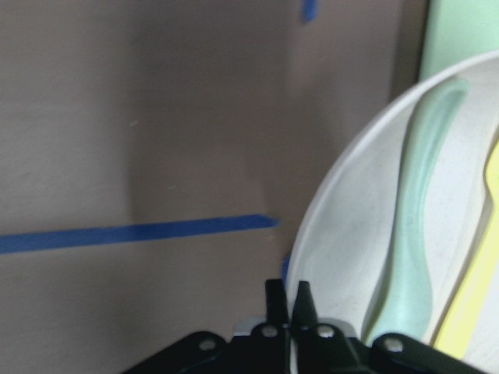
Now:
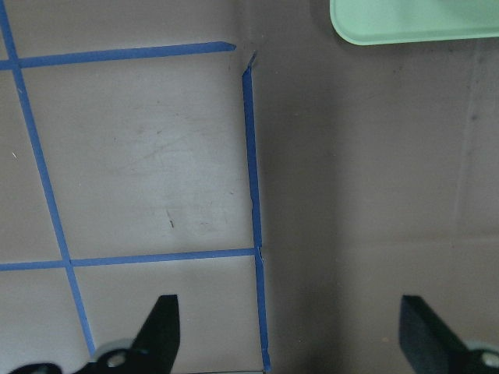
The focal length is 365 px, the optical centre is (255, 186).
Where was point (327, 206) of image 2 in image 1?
out of view
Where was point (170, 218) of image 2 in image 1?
out of view
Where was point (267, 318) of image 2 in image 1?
out of view
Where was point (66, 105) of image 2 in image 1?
out of view
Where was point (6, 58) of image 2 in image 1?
out of view
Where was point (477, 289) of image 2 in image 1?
out of view
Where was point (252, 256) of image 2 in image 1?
out of view
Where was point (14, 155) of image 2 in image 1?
out of view
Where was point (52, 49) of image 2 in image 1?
out of view
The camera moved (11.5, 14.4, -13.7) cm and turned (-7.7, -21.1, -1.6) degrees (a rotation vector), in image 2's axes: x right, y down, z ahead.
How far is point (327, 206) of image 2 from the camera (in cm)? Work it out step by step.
Match in image 1: out of view, so can't triangulate
Estimated depth ≈ 44.1 cm
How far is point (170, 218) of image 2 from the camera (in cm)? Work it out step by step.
Match in image 1: out of view, so can't triangulate
Estimated depth ≈ 44.4 cm
